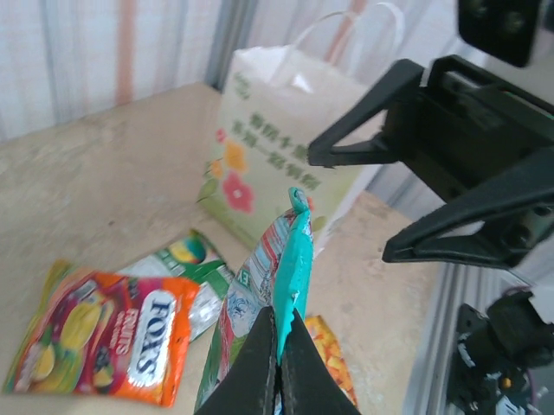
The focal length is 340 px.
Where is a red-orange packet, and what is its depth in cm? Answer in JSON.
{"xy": [108, 333], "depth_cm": 34.6}
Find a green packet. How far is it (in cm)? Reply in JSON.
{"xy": [193, 258], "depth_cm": 45.1}
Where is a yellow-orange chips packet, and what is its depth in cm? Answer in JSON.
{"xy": [324, 337], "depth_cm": 45.3}
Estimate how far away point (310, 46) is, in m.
0.752
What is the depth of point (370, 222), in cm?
69.9
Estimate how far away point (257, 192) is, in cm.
44.8
